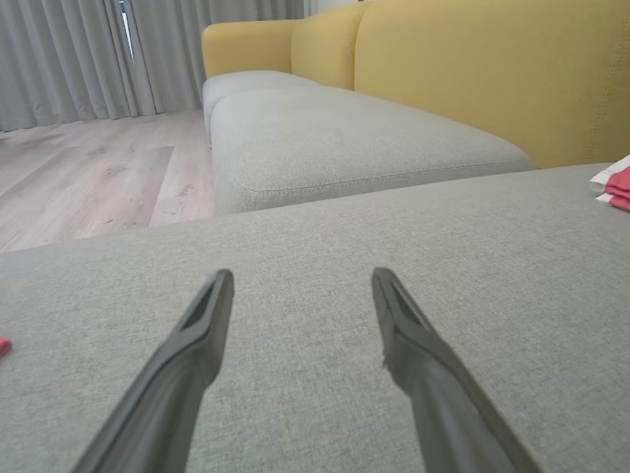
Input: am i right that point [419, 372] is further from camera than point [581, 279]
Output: no
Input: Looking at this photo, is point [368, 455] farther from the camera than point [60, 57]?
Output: no
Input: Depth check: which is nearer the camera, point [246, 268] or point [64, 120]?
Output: point [246, 268]
